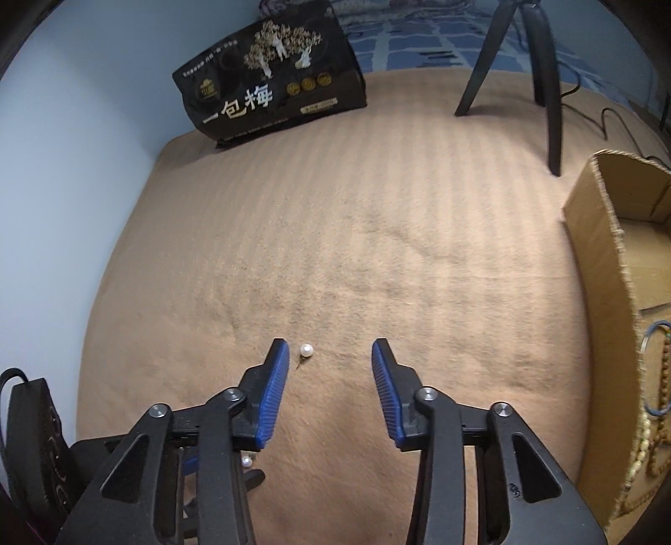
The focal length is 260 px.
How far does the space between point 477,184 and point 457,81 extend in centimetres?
19.6

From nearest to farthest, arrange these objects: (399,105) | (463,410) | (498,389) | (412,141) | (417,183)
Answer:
(463,410)
(498,389)
(417,183)
(412,141)
(399,105)

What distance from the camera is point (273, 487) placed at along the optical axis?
127 mm

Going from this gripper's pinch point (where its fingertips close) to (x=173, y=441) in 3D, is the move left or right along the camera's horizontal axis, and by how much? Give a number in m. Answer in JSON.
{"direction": "left", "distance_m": 0.052}

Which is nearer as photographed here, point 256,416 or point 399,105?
point 256,416

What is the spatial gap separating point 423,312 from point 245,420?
0.379 feet

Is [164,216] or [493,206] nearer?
[493,206]

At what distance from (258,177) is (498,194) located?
0.238 m

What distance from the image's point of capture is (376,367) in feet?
0.340

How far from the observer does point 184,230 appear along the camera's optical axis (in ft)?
0.907

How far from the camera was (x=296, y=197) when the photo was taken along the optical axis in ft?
0.743

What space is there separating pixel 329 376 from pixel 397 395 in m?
0.081

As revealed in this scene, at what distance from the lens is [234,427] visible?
0.065 meters

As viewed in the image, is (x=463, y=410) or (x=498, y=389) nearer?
(x=463, y=410)

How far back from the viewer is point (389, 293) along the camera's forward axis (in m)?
0.159

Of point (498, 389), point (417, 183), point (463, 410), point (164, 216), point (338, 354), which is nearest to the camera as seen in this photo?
point (463, 410)

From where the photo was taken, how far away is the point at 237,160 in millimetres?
301

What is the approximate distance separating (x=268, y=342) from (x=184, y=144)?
47.1cm

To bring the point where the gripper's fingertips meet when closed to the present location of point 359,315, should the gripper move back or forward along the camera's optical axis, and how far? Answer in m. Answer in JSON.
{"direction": "forward", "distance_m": 0.031}

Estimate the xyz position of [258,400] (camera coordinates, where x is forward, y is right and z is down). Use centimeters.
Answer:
(7.7, -2.4, 4.1)

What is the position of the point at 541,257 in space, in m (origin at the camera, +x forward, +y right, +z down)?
(0.128, 0.139, -0.014)

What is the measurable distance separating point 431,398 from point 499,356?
0.262ft

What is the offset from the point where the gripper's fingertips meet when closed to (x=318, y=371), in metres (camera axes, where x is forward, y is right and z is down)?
(0.025, -0.009, 0.021)

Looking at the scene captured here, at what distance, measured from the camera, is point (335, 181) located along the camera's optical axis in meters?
0.218

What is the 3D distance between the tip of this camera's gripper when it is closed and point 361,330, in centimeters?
3.2

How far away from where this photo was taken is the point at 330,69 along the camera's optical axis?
0.218 metres

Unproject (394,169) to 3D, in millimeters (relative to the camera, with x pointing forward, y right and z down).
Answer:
(201, 54, -93)
